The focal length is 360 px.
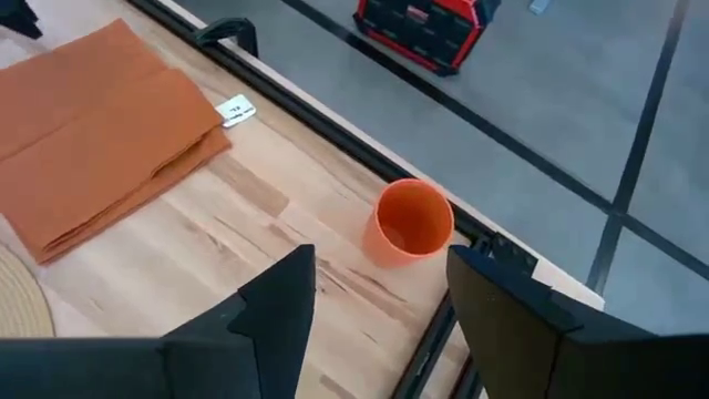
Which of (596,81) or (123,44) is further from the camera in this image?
(596,81)

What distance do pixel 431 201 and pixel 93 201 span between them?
0.36 meters

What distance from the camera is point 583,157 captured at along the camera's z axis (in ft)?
5.48

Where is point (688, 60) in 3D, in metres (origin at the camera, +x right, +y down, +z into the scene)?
(2.022, -0.839, 2.154)

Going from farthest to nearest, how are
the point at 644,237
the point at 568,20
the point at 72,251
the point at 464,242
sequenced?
the point at 568,20 → the point at 644,237 → the point at 464,242 → the point at 72,251

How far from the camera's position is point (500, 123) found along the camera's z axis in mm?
1661

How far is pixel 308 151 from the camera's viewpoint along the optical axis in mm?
462

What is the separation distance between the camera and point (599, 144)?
1728 mm

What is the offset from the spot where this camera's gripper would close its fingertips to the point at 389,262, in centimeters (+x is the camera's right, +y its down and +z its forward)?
(2.7, 4.6, 26.8)

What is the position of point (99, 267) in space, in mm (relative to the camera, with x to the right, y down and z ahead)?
(-256, 68, 360)

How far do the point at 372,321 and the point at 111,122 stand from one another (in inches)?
15.03

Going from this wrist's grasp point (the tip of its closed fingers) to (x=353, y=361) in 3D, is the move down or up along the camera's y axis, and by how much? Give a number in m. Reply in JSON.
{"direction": "down", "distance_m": 0.150}

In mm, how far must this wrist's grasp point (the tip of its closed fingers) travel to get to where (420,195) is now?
265

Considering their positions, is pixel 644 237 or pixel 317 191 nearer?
pixel 317 191

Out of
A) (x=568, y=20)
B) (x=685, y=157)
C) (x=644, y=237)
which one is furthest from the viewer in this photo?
(x=568, y=20)

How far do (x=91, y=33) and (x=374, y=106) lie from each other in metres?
1.21

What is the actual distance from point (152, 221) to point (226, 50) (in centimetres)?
25.0

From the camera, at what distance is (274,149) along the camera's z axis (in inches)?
17.86

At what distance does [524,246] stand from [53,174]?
0.55 meters

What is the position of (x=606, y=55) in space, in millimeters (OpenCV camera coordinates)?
(1436, -814, 2020)

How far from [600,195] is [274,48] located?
1.60 meters

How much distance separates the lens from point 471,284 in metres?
0.09

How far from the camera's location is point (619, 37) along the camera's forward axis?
83.46 inches

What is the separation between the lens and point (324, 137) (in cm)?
47.4

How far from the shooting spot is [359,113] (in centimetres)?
154.0

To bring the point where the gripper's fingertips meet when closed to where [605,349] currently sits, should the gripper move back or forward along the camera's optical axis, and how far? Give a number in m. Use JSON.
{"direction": "back", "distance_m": 0.059}

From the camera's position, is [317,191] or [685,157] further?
[685,157]
